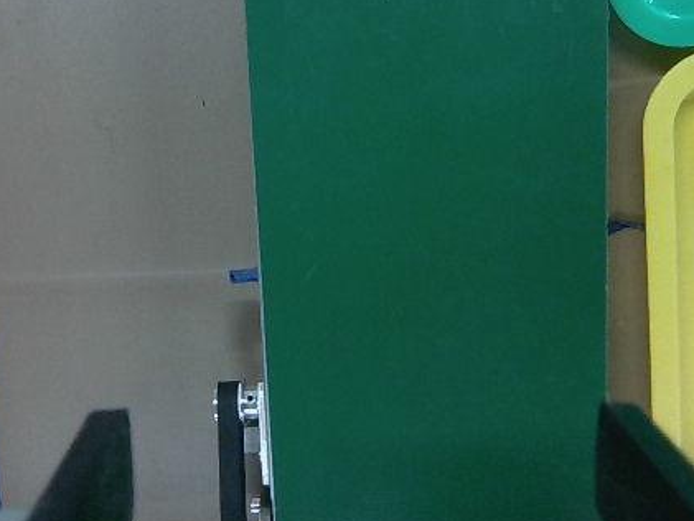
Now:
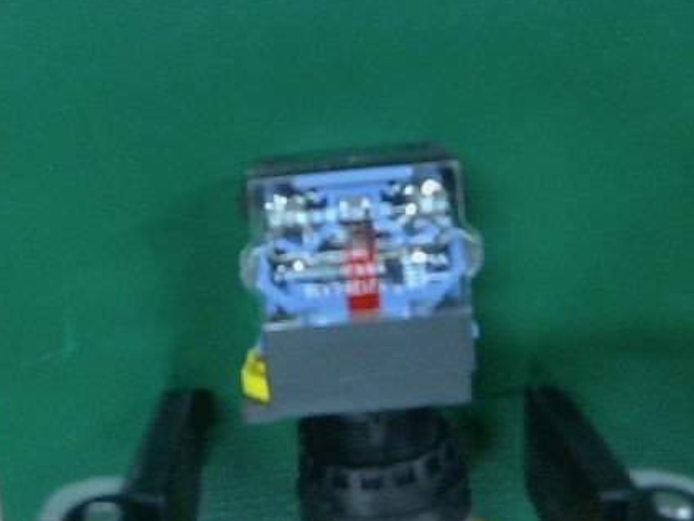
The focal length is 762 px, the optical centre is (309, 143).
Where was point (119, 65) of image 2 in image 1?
out of view
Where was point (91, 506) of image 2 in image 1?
on the gripper
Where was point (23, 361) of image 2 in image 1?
out of view
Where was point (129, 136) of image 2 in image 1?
out of view
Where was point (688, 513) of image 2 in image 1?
on the gripper
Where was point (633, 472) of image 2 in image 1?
on the gripper
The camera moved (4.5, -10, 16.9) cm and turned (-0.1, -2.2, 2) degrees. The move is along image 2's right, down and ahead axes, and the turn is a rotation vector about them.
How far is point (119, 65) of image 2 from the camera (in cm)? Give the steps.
In image 1: out of view, so can't triangulate
Estimated depth ≈ 13.4 cm
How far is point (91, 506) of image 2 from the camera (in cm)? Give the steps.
In image 1: it moves with the camera, so can't triangulate
Estimated depth ≈ 10.6 cm
